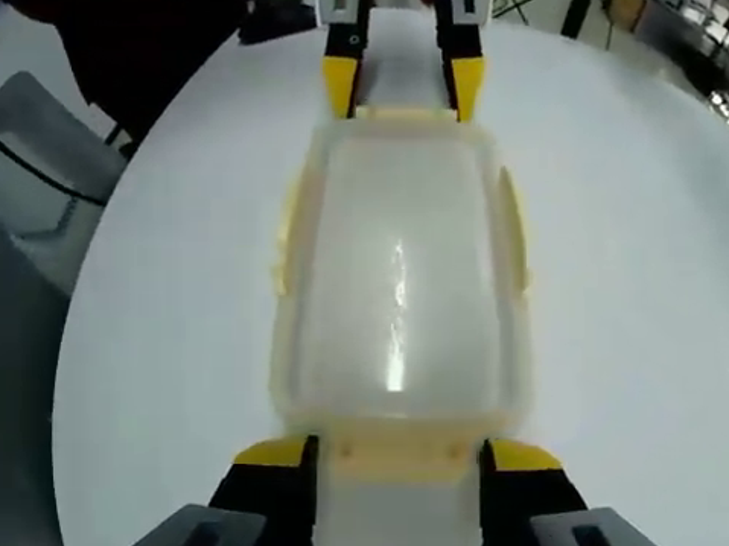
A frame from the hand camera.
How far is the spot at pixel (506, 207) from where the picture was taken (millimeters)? 156 mm
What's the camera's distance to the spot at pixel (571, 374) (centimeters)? 12.0 cm
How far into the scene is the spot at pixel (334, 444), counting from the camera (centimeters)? 11.7 cm
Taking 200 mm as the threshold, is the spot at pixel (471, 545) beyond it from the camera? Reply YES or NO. NO
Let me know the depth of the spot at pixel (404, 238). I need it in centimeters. 15.3 cm
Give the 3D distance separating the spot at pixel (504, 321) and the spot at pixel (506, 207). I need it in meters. 0.063 m
